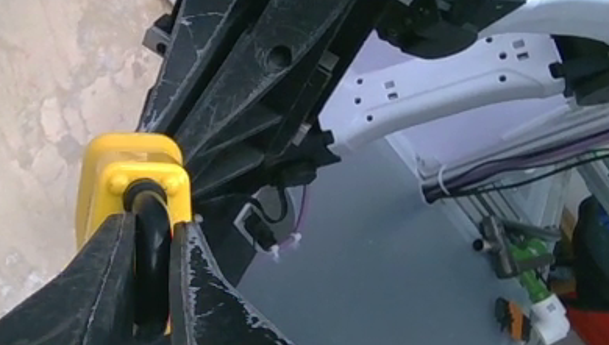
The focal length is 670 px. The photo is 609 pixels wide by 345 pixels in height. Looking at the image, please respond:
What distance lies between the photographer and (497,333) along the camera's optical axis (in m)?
0.992

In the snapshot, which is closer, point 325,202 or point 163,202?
point 163,202

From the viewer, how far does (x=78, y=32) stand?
63.3 cm

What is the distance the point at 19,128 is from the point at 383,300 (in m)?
0.476

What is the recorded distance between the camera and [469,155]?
3.133 ft

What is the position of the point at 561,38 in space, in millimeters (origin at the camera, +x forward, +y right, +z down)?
(541, 192, -103)

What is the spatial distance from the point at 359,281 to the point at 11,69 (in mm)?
463

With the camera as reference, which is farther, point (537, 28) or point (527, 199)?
point (527, 199)

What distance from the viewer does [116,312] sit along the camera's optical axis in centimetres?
9.5

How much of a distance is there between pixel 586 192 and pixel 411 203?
1100 mm

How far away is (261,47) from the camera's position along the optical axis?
0.218m

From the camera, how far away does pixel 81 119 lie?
1.991 feet

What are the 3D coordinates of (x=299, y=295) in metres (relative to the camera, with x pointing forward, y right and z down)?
(0.734, -0.009, 0.130)

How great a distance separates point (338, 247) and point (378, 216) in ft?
0.316

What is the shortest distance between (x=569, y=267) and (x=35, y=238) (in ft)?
5.708

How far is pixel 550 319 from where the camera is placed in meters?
1.050

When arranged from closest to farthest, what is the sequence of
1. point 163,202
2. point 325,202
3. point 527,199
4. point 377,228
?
point 163,202 < point 325,202 < point 377,228 < point 527,199

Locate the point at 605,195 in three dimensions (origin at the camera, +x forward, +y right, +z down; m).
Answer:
(1.392, 0.562, 0.040)

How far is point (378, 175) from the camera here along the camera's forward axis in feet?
2.969

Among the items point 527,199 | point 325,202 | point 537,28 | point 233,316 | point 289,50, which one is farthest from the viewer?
point 527,199

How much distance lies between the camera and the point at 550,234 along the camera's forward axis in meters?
1.142

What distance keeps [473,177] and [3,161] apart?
62.6 cm

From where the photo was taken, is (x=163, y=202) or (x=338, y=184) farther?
(x=338, y=184)
